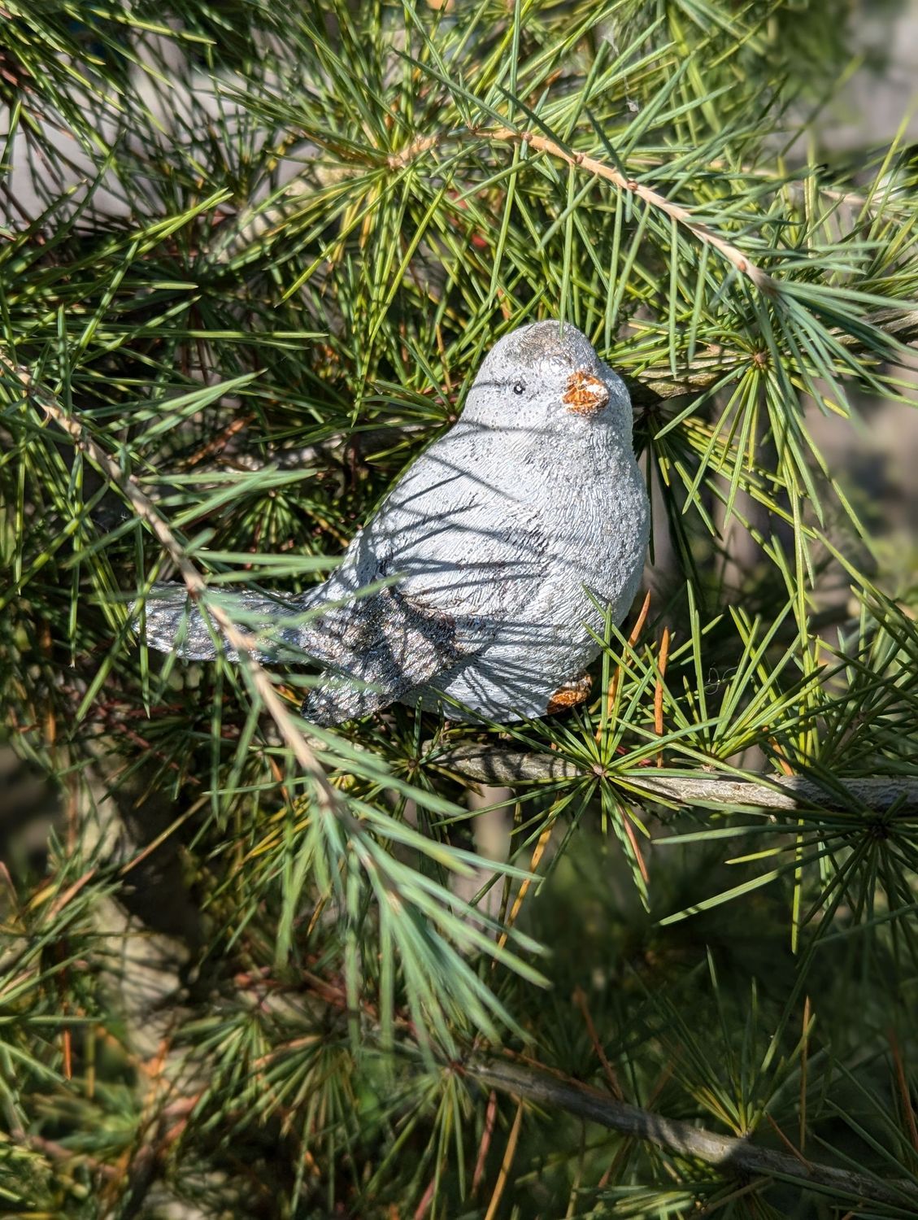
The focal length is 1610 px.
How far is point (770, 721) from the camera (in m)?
0.348
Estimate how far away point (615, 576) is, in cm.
35.2
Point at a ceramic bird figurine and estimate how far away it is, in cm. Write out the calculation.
Location: (471, 555)
Edges: (302, 705), (628, 431)
Span in the image = √((628 - 302)² + (705 - 431)²) = 426 px
Actual span ≈ 9.2 cm
Depth = focal length · actual span / span in the image = 1610 · 9.2 / 426 = 34.8 cm
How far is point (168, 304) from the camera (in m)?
0.385
